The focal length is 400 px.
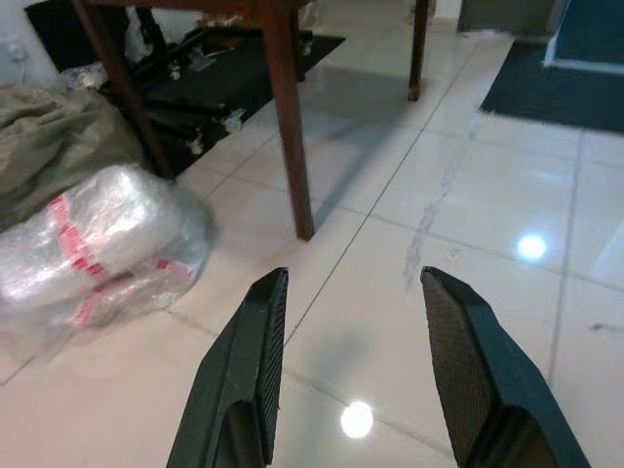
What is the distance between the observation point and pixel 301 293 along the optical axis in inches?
40.33

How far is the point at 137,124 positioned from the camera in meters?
1.205

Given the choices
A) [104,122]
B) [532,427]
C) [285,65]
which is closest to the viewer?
[532,427]

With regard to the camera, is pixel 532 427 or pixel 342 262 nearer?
pixel 532 427

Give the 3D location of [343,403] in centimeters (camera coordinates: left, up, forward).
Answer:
(-6.5, -36.2, 81.9)

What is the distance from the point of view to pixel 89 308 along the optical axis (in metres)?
0.950

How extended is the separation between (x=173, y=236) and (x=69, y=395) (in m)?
0.424

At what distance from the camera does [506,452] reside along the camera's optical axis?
6.9cm

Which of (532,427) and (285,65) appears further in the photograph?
(285,65)

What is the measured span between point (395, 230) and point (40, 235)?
0.905m

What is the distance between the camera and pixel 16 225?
941 millimetres

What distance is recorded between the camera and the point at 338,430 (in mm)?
784

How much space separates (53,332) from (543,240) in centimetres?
128.3

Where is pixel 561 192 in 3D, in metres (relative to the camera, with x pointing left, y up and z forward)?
(-0.755, 0.112, 1.191)

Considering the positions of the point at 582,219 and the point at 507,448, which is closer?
the point at 507,448

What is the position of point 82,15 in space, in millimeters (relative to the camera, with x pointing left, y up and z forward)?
(594, 554, 1015)

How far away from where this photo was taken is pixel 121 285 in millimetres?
980

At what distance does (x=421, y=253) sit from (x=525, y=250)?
0.890 feet

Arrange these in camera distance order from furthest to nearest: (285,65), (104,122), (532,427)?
(104,122) → (285,65) → (532,427)

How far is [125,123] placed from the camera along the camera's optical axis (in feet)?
3.729

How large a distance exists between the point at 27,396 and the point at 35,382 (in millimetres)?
32

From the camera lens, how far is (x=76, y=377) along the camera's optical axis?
3.015 ft

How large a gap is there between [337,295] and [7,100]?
1.033 metres
